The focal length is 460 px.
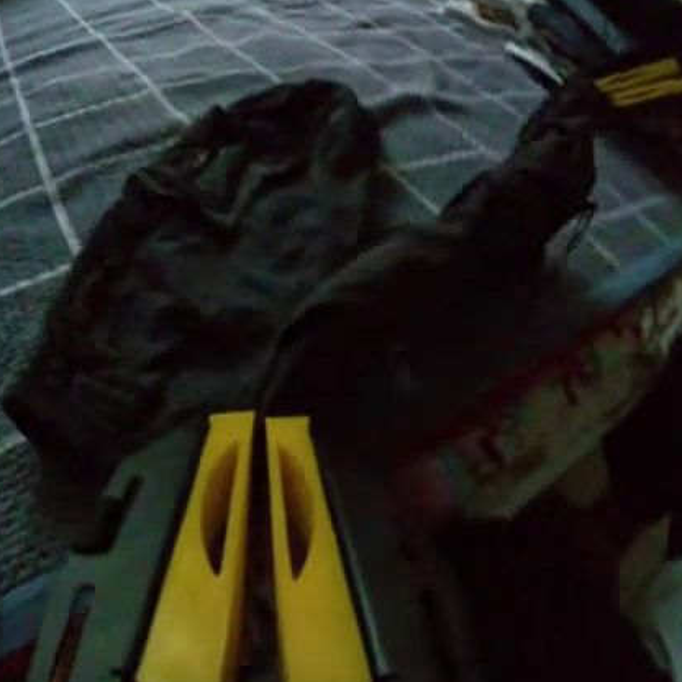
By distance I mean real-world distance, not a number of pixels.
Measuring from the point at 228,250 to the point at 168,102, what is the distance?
1.149 ft

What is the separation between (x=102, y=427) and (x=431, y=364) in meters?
0.259

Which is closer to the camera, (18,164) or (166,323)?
(166,323)

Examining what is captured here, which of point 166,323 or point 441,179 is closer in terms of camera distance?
point 166,323

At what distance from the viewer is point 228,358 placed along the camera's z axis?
0.339 m

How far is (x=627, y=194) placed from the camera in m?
0.687

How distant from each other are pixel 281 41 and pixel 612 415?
81.9 centimetres

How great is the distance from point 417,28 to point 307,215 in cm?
84.3

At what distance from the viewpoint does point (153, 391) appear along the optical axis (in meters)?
0.309

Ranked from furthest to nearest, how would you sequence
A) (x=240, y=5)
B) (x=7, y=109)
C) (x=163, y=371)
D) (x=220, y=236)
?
(x=240, y=5) → (x=7, y=109) → (x=220, y=236) → (x=163, y=371)

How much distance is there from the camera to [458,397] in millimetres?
370

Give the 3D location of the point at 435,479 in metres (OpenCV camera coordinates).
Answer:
(0.072, 0.100, 0.333)

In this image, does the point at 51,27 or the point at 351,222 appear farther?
the point at 51,27

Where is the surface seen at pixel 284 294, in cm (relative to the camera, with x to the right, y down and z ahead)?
(-4.4, -3.8, 37.0)

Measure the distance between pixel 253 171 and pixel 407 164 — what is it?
0.702 ft

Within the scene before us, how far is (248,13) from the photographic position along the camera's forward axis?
889 mm

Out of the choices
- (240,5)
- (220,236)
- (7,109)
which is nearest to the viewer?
(220,236)

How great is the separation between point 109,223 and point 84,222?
9.3 cm

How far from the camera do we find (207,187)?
425mm

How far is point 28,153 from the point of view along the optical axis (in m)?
0.495

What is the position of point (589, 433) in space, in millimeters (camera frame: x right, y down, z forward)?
(250, 82, 428)

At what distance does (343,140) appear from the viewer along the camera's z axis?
0.506m

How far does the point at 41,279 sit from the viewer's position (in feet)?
1.225
